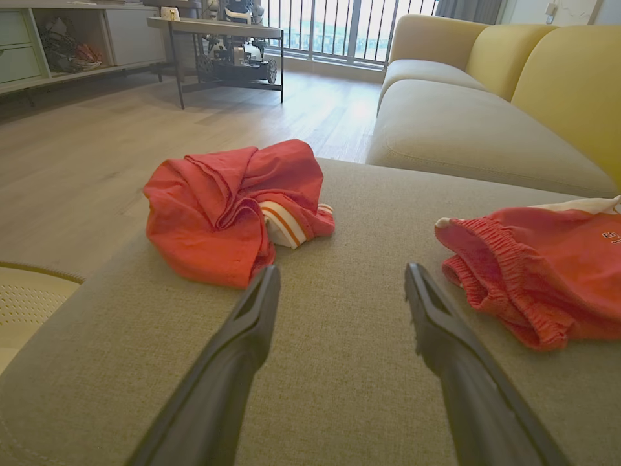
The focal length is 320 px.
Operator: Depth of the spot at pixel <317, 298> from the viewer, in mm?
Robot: Approx. 262 millimetres.
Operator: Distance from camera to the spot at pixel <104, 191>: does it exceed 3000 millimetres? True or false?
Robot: False.
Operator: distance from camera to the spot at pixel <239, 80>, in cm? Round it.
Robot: Approx. 254 centimetres.
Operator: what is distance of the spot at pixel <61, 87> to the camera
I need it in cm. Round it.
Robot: Approx. 223 centimetres.
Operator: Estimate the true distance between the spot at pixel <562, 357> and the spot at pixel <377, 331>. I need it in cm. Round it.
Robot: Approx. 14 centimetres.
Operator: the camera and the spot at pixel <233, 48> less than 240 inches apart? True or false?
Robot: True.
